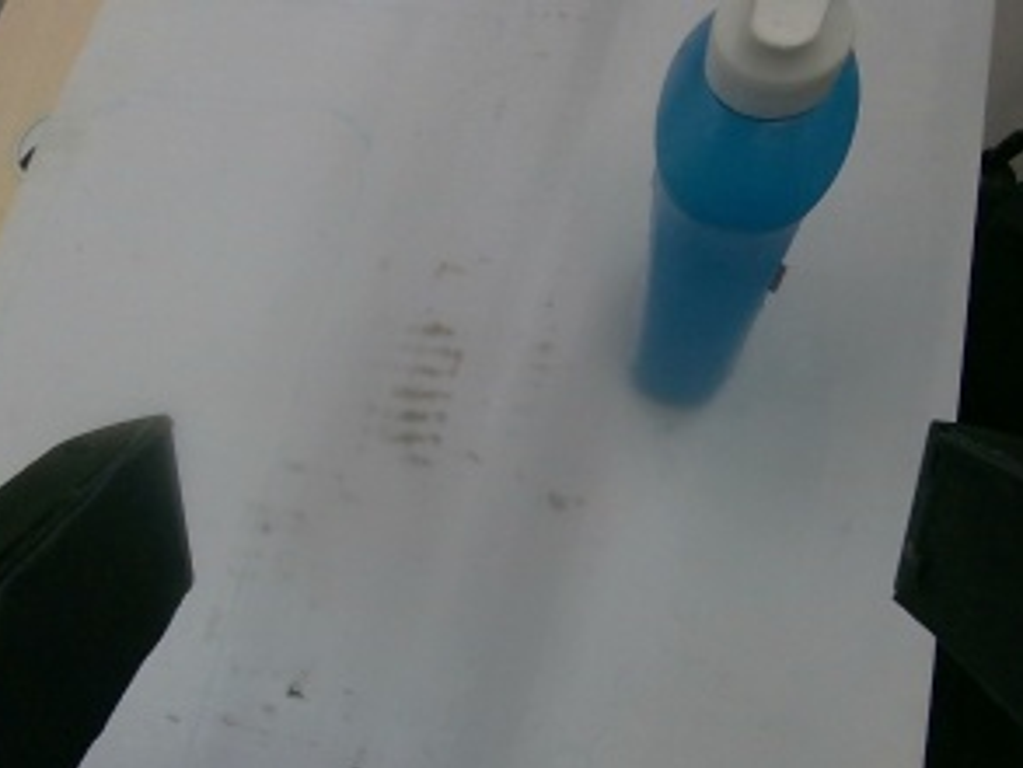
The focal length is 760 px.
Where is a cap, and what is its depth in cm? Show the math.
Position in the image: (780, 43)
Edges: (707, 59), (846, 59)
Apparent size = 846 - 707 = 139 px
Real size: about 3.1 cm
Distance from the camera = focal length * real size / apparent size = 760 * 3.1 / 139 = 16.9 cm
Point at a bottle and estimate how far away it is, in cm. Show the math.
Position in the image: (759, 99)
Edges: (654, 193), (811, 207)
Apparent size = sqrt((811 - 654)^2 + (207 - 193)^2) = 158 px
Real size: about 4.1 cm
Distance from the camera = focal length * real size / apparent size = 760 * 4.1 / 158 = 19.7 cm
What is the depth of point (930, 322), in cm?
34.5
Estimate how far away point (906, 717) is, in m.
0.30
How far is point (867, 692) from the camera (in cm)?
30.6
